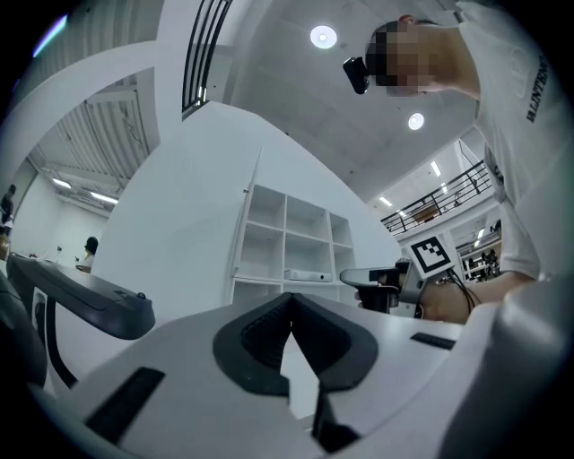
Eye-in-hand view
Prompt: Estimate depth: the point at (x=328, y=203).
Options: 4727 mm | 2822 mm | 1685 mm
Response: 1685 mm

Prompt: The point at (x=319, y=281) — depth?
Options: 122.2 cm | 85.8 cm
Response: 85.8 cm

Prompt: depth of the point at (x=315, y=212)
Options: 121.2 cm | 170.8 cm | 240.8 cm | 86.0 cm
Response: 121.2 cm

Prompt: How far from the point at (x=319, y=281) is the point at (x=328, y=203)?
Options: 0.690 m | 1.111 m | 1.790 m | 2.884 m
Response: 1.111 m

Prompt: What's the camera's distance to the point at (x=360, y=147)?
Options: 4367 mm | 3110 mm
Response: 4367 mm

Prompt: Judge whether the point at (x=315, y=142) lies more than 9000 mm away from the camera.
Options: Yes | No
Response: No

